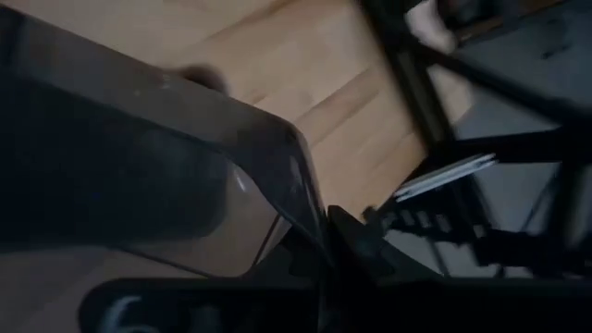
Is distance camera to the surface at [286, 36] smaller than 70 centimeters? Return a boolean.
True
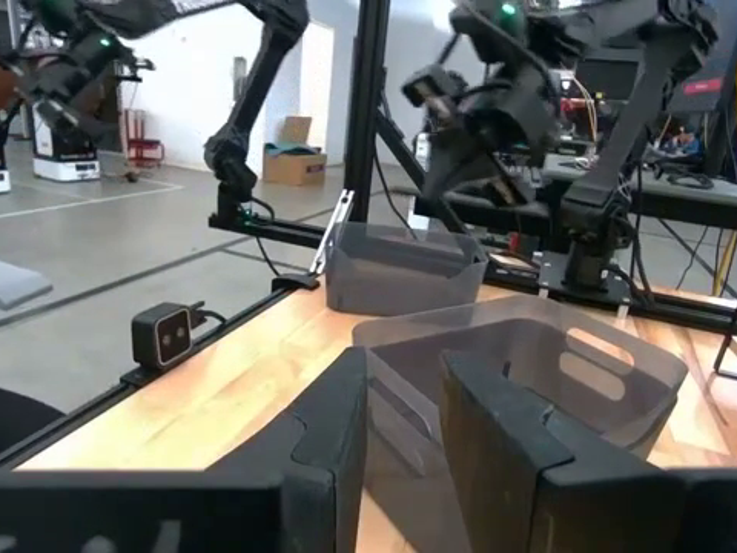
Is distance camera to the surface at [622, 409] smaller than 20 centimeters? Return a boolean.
False
